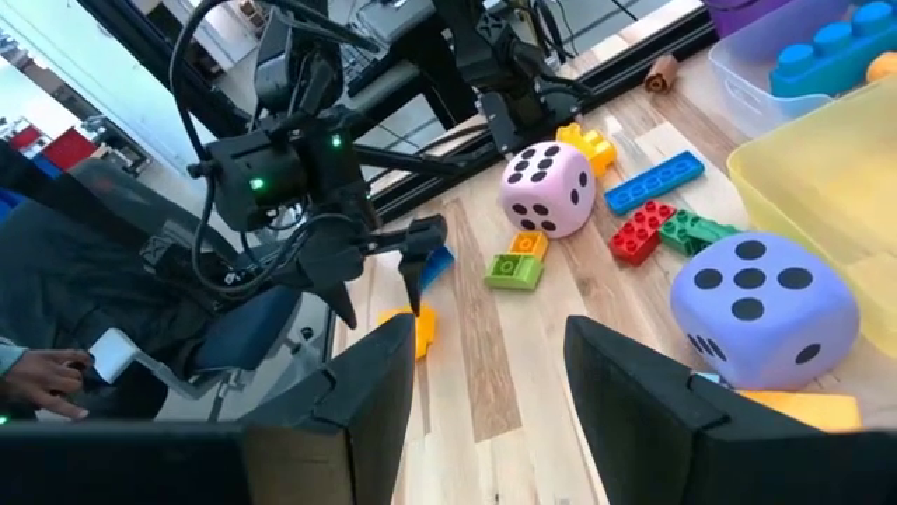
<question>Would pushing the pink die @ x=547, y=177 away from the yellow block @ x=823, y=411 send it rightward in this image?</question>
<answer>no</answer>
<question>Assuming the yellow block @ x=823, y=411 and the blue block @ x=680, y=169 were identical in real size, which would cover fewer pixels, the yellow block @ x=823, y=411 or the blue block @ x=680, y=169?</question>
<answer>the blue block</answer>
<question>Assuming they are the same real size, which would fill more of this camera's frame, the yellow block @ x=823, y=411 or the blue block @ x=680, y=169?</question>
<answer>the yellow block</answer>
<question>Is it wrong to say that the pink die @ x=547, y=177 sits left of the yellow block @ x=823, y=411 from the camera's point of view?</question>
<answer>no</answer>
